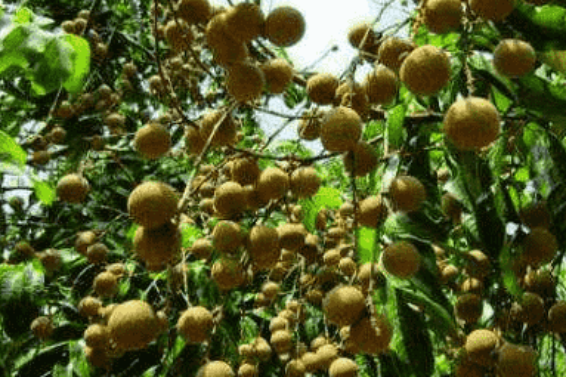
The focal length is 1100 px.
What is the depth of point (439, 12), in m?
0.490
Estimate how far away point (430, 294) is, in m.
0.550
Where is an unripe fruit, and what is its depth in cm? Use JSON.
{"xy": [472, 123], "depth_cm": 46.9}
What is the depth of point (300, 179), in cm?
55.6
